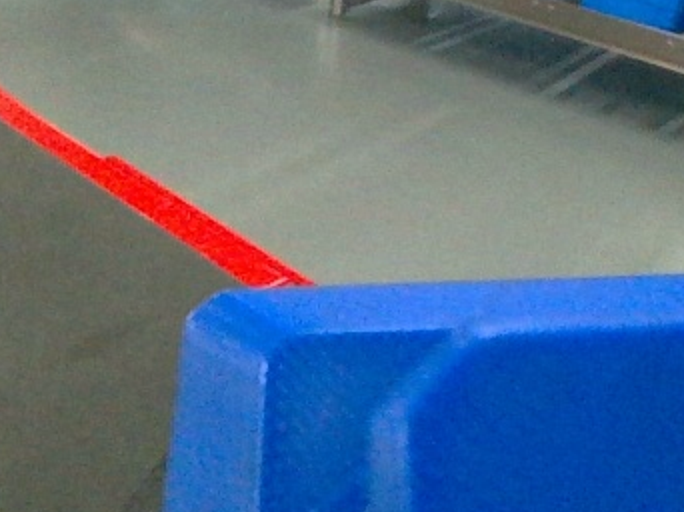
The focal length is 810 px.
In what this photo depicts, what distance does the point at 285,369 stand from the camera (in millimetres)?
76

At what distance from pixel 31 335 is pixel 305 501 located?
0.471 meters

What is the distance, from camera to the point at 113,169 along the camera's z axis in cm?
67.2

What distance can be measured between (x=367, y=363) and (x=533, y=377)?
0.018 metres

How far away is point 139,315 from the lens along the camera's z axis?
0.524m

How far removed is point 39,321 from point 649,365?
49.4 centimetres

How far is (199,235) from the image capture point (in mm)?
604

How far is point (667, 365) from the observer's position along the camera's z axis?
0.068 metres

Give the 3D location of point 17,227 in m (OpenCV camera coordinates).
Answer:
(-0.232, -0.022, 0.597)

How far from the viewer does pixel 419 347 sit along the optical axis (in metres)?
0.078

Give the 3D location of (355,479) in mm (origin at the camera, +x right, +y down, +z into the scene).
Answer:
(1, 18, 68)

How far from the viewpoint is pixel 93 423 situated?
1.470 feet

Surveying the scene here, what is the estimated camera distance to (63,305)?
1.730 feet

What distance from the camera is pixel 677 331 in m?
0.068

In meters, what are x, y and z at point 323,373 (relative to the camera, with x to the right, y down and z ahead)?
(-0.002, 0.011, 0.077)

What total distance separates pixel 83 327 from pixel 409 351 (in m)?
0.465
